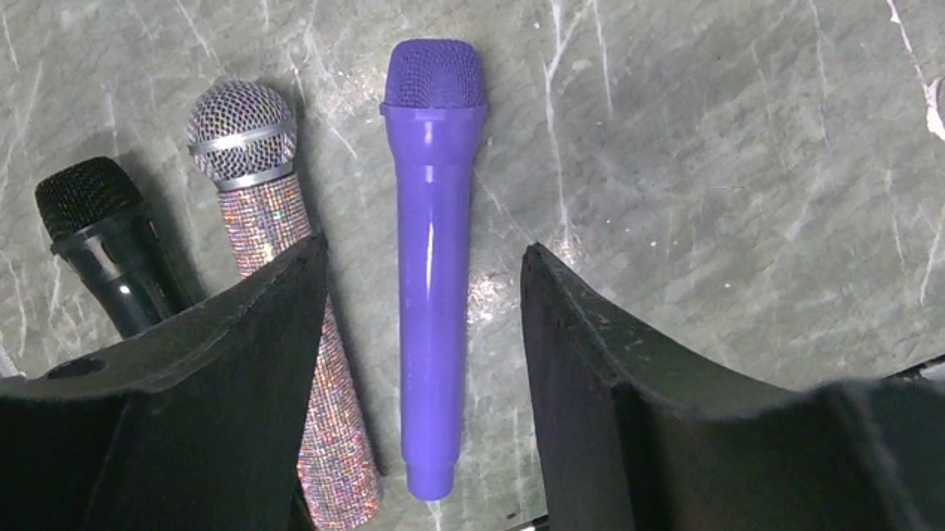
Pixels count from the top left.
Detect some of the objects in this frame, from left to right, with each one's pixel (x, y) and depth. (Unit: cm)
1. black microphone: [96, 218], 30.4 cm
2. silver glittery microphone: [242, 134], 29.1 cm
3. purple microphone: [434, 109], 28.1 cm

